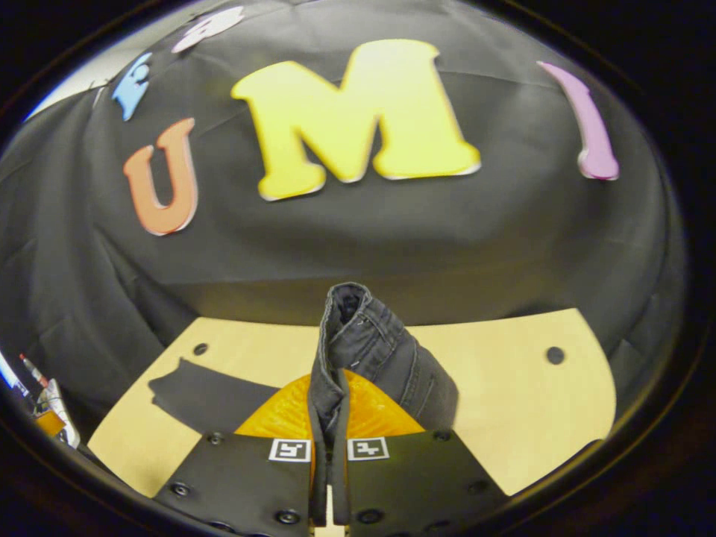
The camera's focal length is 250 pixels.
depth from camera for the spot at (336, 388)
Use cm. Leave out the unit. 10.3
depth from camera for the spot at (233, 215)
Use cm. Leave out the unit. 43.1
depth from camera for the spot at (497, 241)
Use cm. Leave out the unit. 37.4
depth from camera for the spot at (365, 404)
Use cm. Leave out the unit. 9.6
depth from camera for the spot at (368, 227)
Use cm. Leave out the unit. 40.1
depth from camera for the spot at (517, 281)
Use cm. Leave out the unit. 41.1
